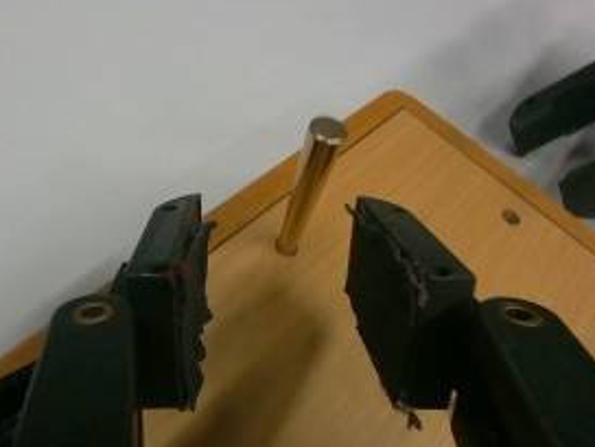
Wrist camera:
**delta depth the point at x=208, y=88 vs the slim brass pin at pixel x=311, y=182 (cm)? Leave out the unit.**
9

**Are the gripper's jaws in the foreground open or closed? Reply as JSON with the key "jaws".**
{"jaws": "open"}

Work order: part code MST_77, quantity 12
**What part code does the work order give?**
The work order gives the part code MST_77.

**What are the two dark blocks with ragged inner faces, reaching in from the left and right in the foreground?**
Gripper fingers

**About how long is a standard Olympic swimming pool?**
A standard Olympic swimming pool is 50 metres long.

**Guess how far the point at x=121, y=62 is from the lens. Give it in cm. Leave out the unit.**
17

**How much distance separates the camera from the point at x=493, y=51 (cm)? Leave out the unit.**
26

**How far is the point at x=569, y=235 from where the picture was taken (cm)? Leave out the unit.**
16

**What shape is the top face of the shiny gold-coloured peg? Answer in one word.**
Round

